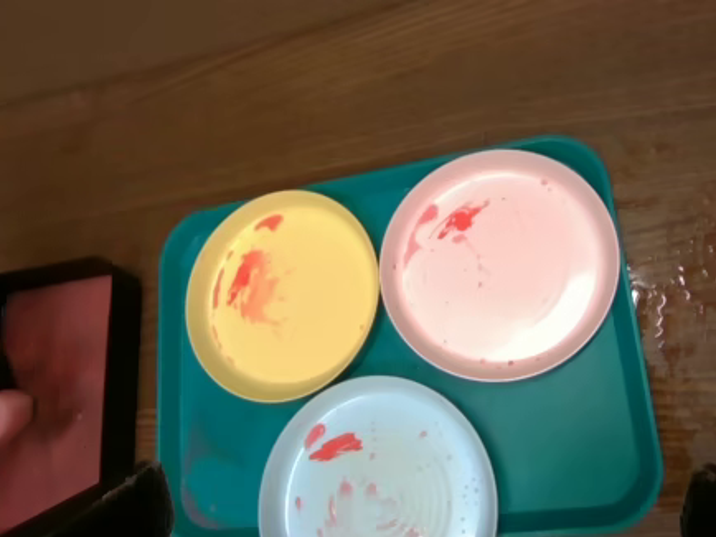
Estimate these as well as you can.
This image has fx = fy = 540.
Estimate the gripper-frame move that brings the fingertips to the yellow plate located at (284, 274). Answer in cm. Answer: Move 12.8 centimetres left, 11.2 centimetres down and 37.2 centimetres forward.
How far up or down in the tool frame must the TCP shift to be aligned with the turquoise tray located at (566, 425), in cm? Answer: It's 18.2 centimetres down in the gripper's frame.
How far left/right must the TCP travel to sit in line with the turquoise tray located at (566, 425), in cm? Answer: It comes to 10.4 centimetres right.
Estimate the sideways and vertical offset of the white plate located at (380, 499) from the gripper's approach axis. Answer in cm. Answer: The in-plane displacement from the gripper axis to the white plate located at (380, 499) amounts to 3.5 centimetres left and 24.2 centimetres down.
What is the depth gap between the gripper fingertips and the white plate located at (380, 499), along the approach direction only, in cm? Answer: Roughly 23.5 centimetres.
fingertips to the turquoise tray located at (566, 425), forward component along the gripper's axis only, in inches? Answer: Still 9.8 inches.
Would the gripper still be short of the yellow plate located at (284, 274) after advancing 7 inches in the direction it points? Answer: yes
